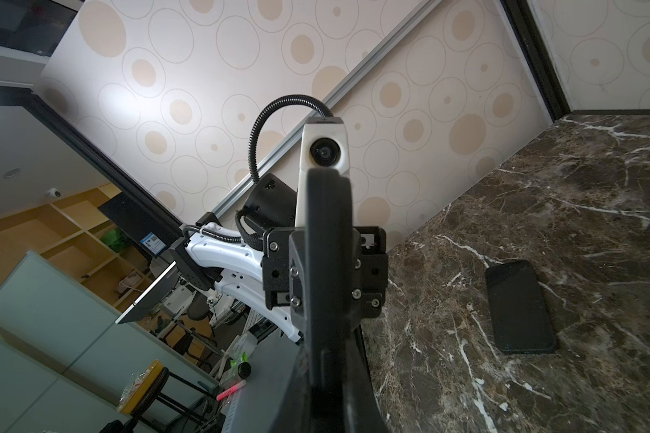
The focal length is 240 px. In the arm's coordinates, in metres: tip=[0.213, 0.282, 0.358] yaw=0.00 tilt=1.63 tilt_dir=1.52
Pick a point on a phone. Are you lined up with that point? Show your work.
Phone: at (519, 305)
Spot straight below the gripper: below the image
Error right in the image ~ 0.121 m
Error up in the image ~ 0.233 m
Image right, in the arm's axes = (cos(yaw), sin(yaw)) = (cos(0.00), sin(0.00)) = (1.000, 0.000)
Image up, in the arm's axes = (-sin(yaw), cos(yaw)) = (0.000, 1.000)
Move = error right * image right + error up * image up = 0.121 * (1.000, 0.000) + 0.233 * (0.000, 1.000) = (0.121, 0.233) m
New position = tip + move = (0.213, 0.282) + (0.121, 0.233) = (0.334, 0.515) m
Distance to move = sqrt(0.121**2 + 0.233**2) = 0.263 m
Lined up (within 0.02 m)? 0.263 >= 0.02, so no
